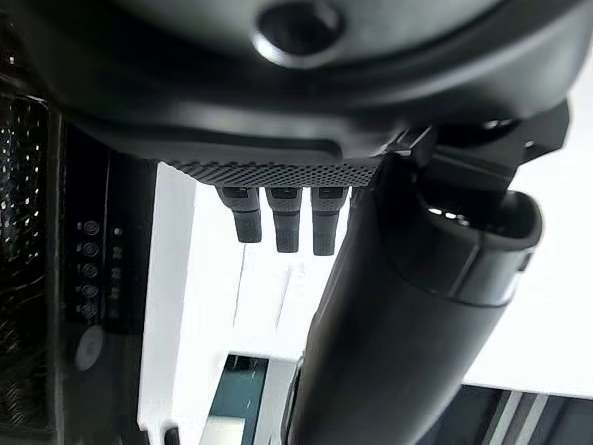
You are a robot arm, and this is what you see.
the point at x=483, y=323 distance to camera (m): 0.06
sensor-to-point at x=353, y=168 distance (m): 0.09
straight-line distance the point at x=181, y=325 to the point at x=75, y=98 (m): 0.16
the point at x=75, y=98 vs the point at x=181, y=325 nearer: point at x=75, y=98
